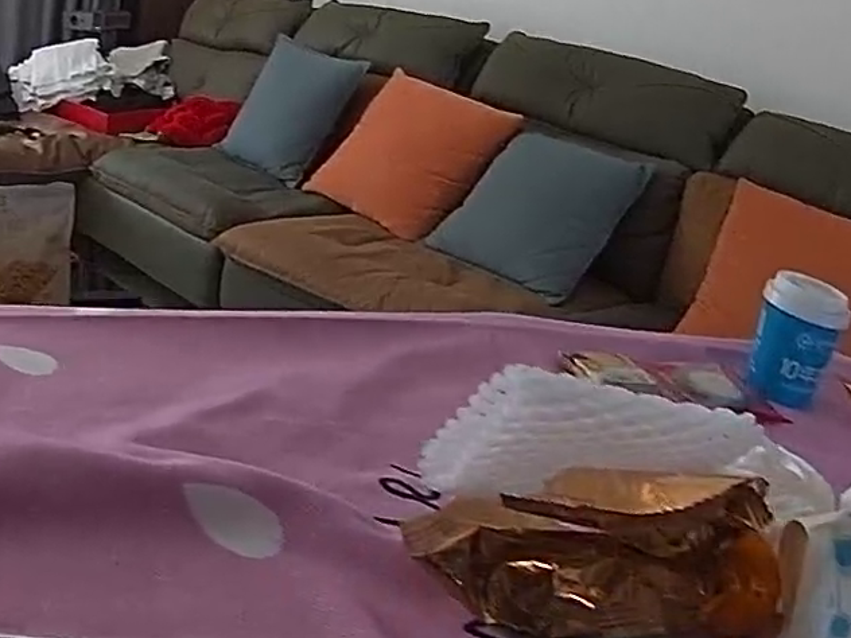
The physical width of the gold wrapper at pixel (616,553) comes out to 53 mm.
The range from the camera to the gold wrapper at pixel (616,553) is 241 mm.
